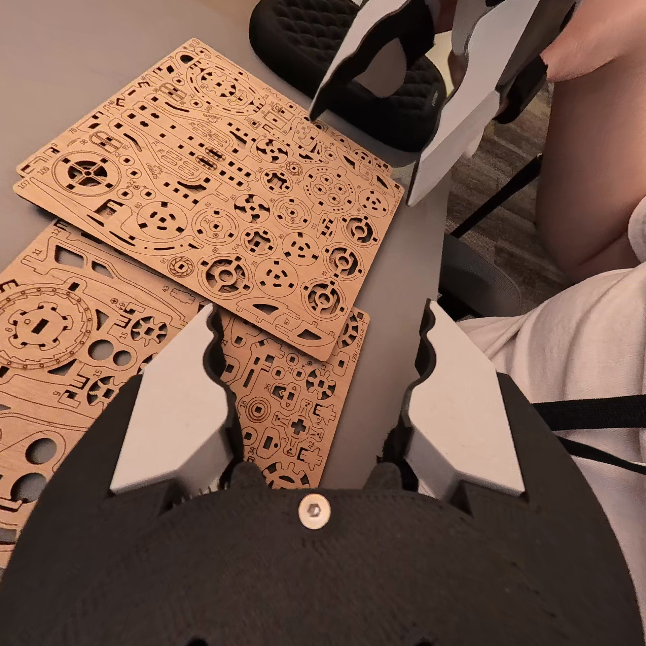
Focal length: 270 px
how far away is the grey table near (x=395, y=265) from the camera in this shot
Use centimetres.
~20.5 cm.

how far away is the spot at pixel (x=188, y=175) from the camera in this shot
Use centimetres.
~16.8 cm.

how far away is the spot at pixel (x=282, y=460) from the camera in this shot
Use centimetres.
~14.1 cm.

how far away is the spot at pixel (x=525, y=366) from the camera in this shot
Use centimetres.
~20.3 cm.

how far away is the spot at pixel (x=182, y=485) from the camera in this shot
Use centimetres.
~6.2 cm.

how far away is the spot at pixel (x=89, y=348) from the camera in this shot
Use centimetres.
~13.0 cm.

